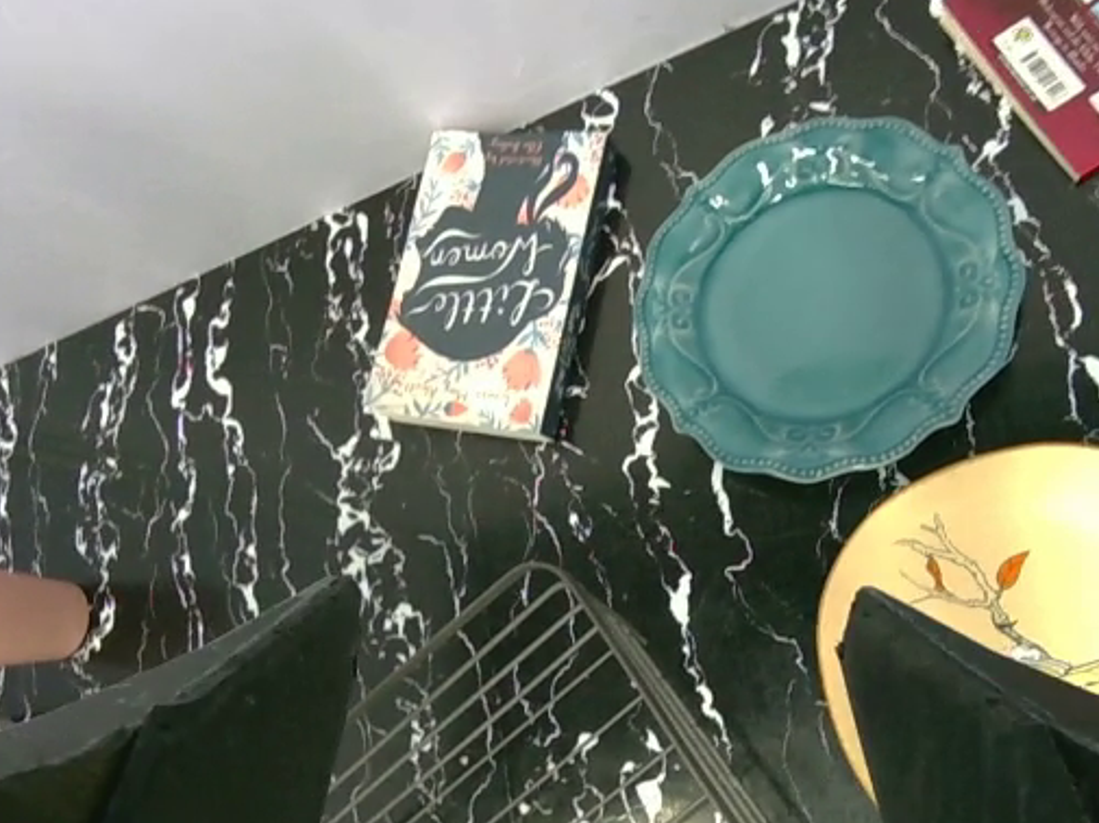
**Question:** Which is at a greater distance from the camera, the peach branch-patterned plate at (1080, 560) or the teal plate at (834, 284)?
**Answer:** The teal plate lies farther out.

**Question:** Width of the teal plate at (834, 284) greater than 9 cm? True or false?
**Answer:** true

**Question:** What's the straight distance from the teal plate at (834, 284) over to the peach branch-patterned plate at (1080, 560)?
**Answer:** Looks like 7.5 in.

